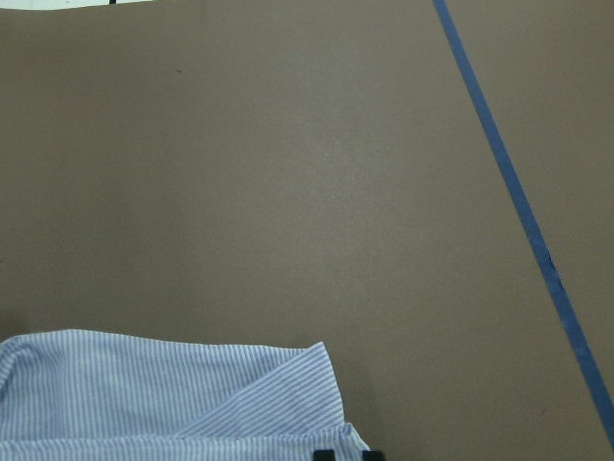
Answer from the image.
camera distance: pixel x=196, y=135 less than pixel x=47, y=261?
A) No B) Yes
A
